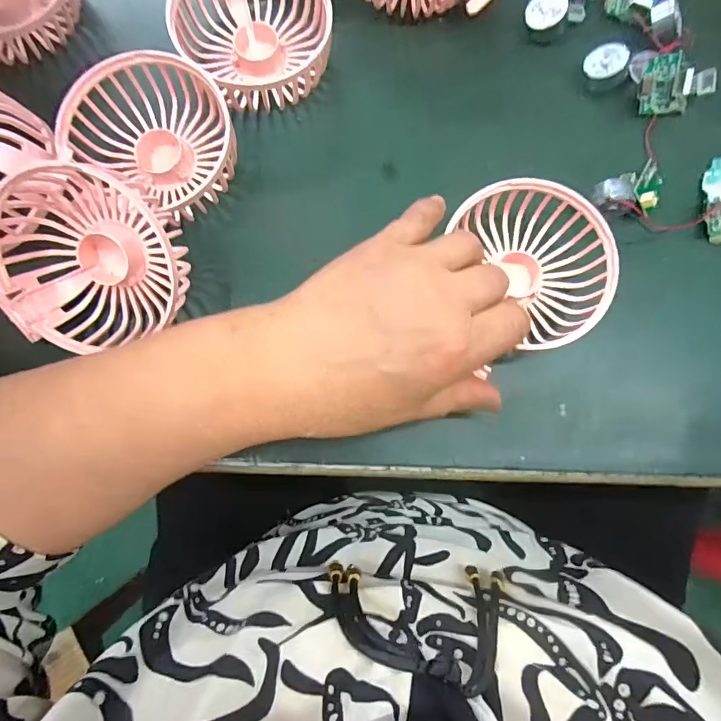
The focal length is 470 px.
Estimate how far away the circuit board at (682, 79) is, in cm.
28.5
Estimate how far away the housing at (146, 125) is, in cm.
26.0
